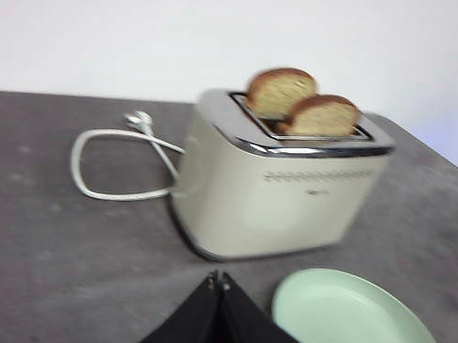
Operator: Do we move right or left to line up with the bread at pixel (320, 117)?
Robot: The bread at pixel (320, 117)? right.
